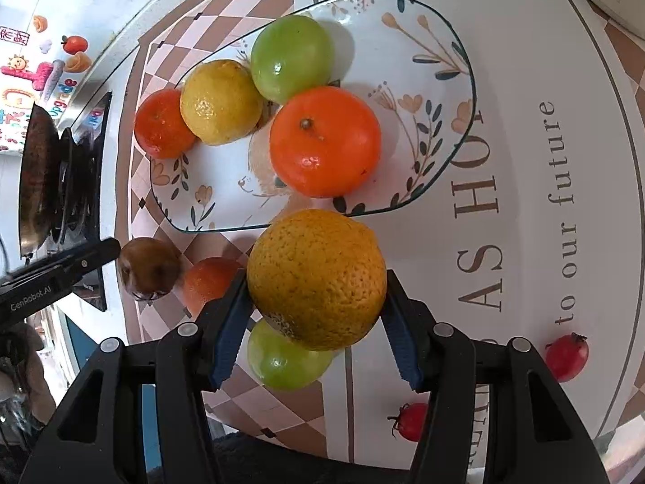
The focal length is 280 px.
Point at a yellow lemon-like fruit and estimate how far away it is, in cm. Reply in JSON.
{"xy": [317, 268], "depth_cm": 9.0}
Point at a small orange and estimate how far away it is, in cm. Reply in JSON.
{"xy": [324, 142], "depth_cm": 12.8}
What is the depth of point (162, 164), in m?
0.240
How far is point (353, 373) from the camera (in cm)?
16.8
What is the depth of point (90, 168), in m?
0.393
